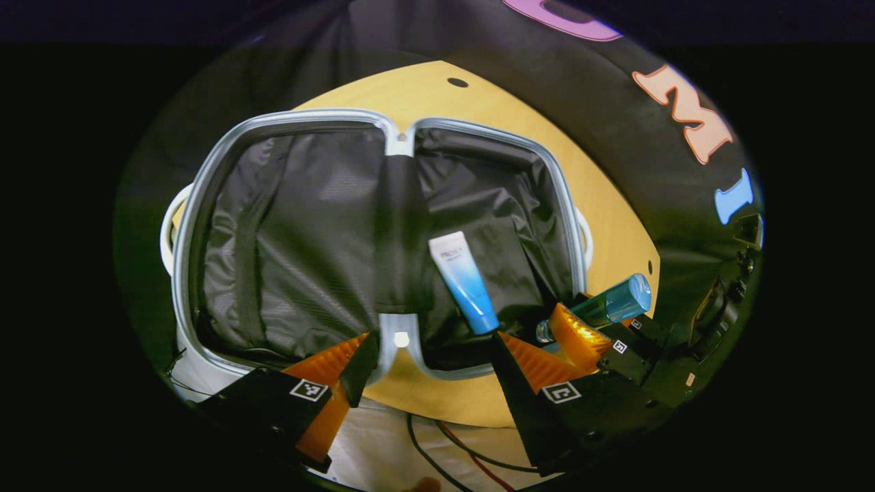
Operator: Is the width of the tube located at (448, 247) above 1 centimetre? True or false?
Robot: true
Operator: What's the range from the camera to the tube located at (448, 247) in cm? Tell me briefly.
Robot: Close to 23.9 centimetres.
